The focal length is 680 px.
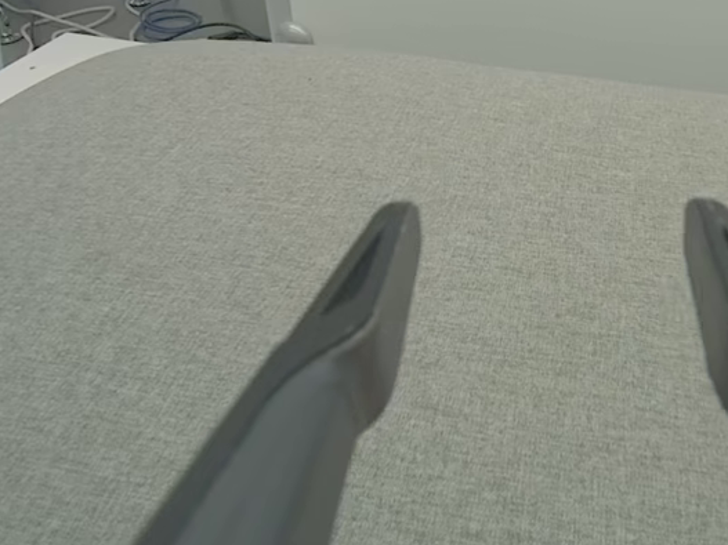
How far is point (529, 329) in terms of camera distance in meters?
0.249

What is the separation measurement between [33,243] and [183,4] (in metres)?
1.286

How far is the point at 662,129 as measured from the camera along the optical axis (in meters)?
0.344

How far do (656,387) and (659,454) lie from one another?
0.025 meters

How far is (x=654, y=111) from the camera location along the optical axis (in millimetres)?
364

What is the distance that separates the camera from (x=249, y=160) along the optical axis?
350 millimetres

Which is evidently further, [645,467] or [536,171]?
[536,171]

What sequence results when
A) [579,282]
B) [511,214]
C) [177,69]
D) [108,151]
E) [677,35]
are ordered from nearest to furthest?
[579,282] < [511,214] < [108,151] < [177,69] < [677,35]

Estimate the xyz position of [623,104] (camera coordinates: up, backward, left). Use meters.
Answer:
(0.100, -0.375, -0.153)

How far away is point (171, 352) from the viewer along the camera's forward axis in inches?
10.42

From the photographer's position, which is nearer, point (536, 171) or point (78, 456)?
point (78, 456)

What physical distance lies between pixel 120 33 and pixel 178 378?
50.17 inches

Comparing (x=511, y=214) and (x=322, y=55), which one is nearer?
(x=511, y=214)

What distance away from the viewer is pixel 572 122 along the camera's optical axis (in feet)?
1.166

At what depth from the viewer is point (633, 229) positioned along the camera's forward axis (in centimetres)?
28.0

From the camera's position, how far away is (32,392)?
0.261 m

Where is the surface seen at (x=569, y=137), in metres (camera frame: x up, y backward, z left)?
(0.072, -0.340, -0.107)

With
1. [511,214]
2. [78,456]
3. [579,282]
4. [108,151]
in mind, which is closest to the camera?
[78,456]

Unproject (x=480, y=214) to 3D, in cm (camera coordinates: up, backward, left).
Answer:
(2.6, -29.8, -5.1)

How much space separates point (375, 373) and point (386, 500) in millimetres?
142

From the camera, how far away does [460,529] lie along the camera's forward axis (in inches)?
8.05

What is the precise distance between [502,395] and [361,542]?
2.47 inches

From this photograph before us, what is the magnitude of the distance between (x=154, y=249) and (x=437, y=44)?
1.569ft
